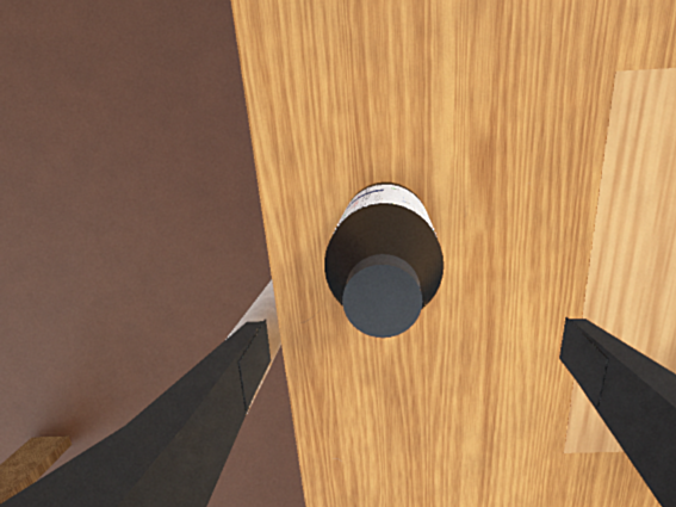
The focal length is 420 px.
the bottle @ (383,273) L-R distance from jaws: 1.1 cm left.
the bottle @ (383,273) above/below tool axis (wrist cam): 1.6 cm up.
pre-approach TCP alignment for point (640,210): 15.9 cm right, 1.5 cm up.
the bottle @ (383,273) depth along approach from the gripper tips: 2.1 cm.
